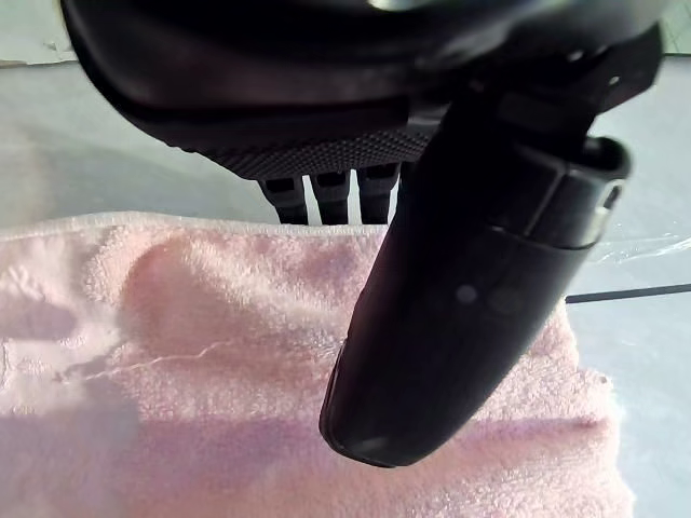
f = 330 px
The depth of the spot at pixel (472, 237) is 1.7 in.
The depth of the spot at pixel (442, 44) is 1.6 in.
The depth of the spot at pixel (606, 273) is 10.7 in.
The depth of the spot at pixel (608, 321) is 10.4 in.
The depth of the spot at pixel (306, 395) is 5.2 in.
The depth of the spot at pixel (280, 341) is 5.4 in.
